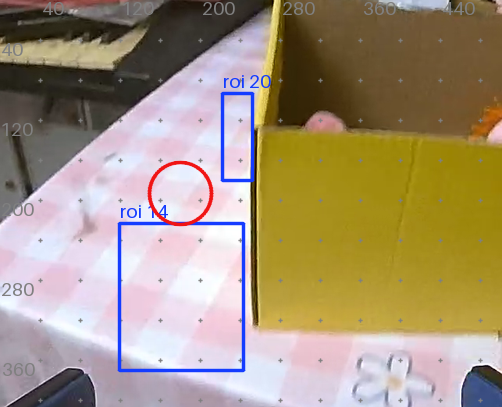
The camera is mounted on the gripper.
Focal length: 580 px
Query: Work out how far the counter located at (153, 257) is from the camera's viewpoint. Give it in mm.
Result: 337
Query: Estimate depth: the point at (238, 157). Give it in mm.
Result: 425
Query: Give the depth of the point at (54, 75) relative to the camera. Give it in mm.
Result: 577
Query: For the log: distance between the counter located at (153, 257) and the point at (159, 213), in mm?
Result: 43
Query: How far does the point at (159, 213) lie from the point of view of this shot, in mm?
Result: 372
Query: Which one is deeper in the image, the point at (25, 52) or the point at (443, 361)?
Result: point at (25, 52)
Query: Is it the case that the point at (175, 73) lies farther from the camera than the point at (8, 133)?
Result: no
